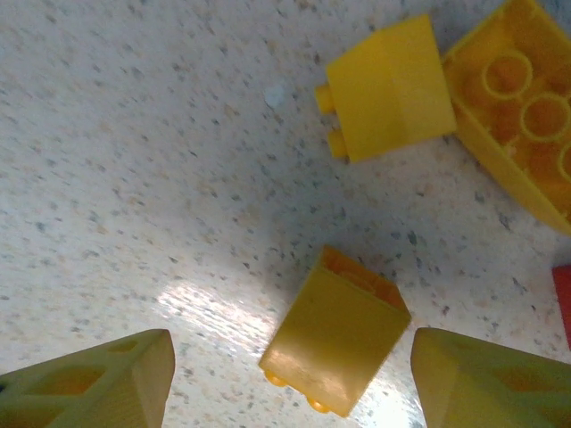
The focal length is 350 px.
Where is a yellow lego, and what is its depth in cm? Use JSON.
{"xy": [348, 316], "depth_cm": 10.2}
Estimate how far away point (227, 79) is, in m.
0.13
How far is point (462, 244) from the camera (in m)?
0.12
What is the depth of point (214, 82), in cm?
13.2
